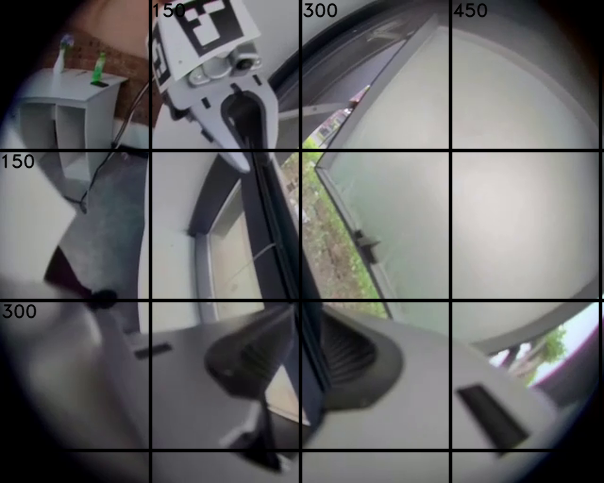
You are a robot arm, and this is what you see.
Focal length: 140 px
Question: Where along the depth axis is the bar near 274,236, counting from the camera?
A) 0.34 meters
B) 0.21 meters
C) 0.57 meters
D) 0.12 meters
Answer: B)

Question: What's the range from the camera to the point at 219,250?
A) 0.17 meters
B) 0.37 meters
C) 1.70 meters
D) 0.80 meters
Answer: D)

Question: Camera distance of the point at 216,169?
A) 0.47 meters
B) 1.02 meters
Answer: A)

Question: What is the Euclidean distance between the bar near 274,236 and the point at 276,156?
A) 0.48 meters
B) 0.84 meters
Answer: A)

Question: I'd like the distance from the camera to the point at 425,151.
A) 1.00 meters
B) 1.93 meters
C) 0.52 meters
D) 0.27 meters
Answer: D)

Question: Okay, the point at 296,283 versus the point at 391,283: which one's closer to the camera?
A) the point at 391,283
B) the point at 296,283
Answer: B)

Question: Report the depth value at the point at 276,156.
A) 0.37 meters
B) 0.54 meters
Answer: B)

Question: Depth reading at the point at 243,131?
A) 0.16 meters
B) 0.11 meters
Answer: A)

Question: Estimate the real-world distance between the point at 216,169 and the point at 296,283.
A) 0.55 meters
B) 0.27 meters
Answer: A)

